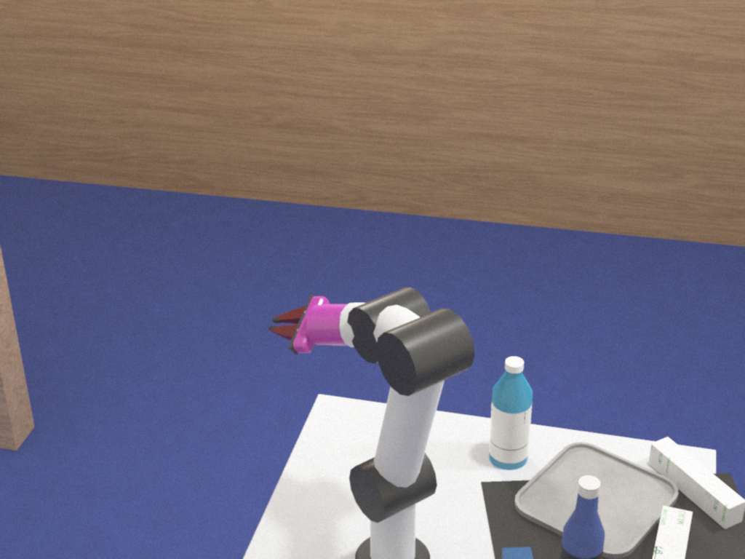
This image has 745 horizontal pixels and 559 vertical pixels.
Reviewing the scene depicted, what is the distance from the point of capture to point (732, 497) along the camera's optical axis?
6.477ft

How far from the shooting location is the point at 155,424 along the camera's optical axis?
345.6 centimetres

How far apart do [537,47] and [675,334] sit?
105.2 centimetres

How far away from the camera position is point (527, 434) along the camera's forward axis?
2.081m

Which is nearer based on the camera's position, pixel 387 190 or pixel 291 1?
pixel 291 1

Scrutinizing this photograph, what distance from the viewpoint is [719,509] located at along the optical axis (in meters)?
1.974

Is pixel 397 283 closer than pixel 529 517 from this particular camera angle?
No

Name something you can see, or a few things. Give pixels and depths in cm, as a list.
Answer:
- bottle (584, 524): 174.3 cm

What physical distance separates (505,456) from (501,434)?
0.047 meters

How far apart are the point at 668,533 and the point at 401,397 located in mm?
559

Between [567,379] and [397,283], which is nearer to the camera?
[567,379]

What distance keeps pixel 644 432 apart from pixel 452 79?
1.444 metres

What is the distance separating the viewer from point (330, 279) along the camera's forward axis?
162.24 inches

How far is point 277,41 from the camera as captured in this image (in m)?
4.265

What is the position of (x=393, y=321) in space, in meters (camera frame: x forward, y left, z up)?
(1.706, -0.029, -0.058)

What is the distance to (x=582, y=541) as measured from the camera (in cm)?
174.8

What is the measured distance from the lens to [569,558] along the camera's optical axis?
69.83 inches

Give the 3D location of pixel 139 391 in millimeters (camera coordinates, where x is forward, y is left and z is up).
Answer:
(3588, 681, -328)
